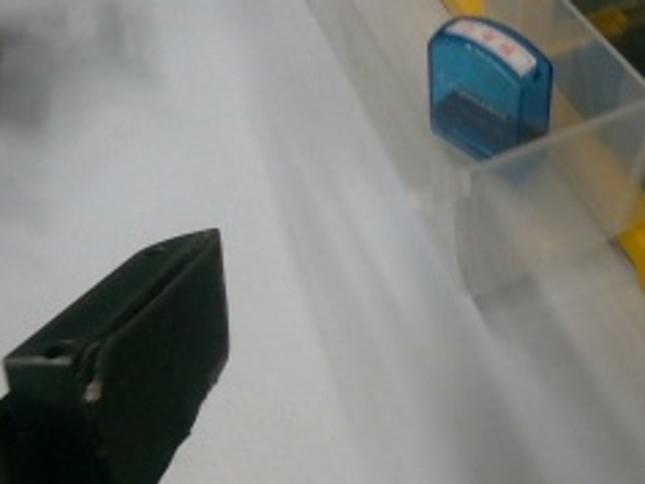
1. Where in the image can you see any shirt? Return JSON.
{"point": null}
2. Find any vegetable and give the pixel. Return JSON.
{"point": null}
3. Is the spot at pixel <23, 474> more remote from the camera than the spot at pixel <80, 246>? Return JSON.
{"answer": false}
4. Where in the image do you see any case, and how far from the camera (in centimeters)? Return JSON.
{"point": [491, 88], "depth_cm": 21}
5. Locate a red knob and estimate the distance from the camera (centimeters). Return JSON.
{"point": null, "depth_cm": null}
